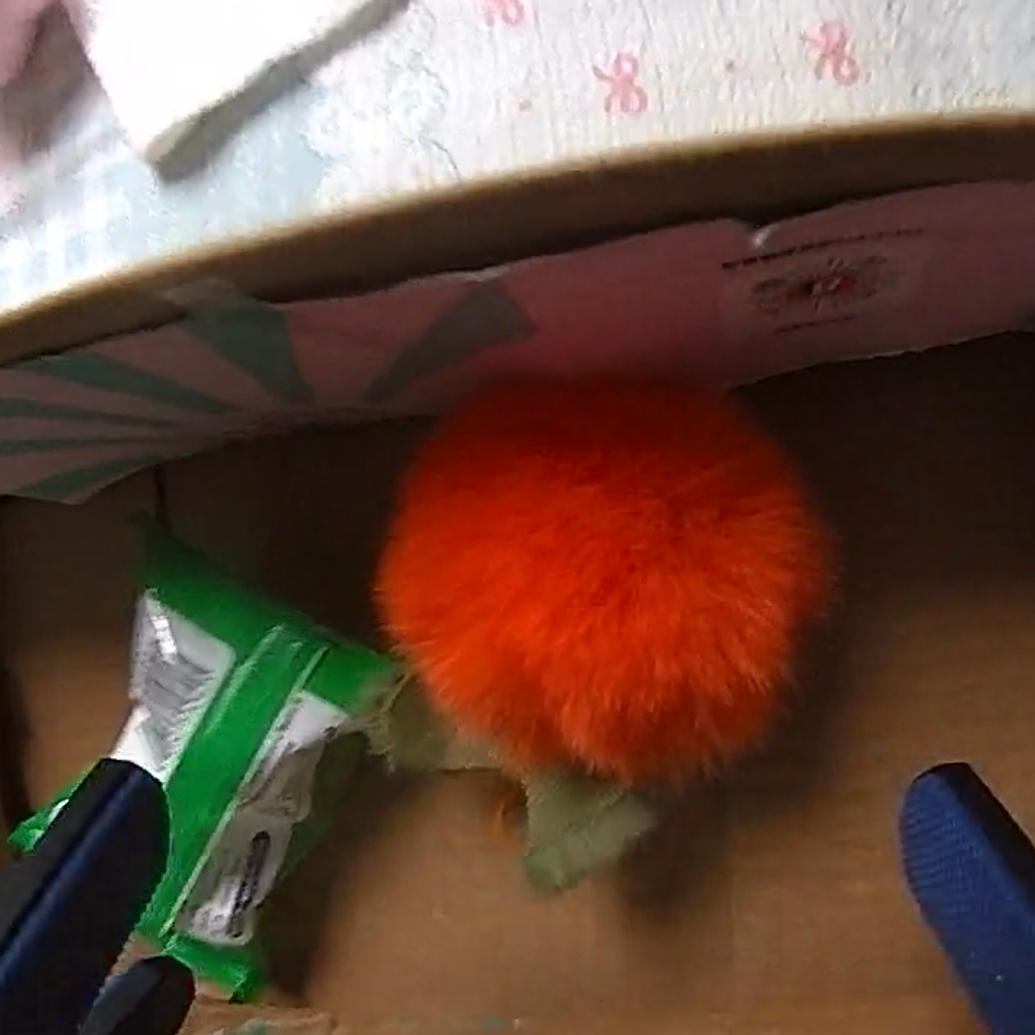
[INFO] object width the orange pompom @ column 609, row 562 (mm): 68
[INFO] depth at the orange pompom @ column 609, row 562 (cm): 12.6
